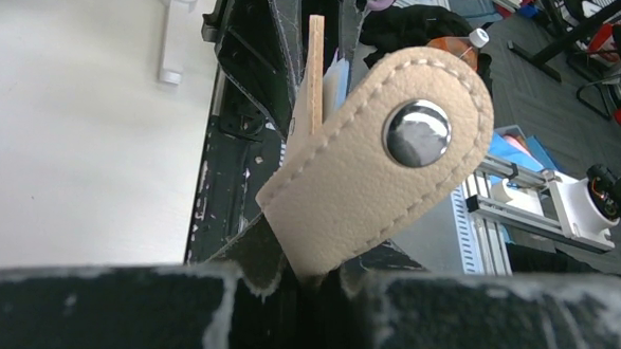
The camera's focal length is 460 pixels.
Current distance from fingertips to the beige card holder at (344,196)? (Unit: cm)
7.7 cm

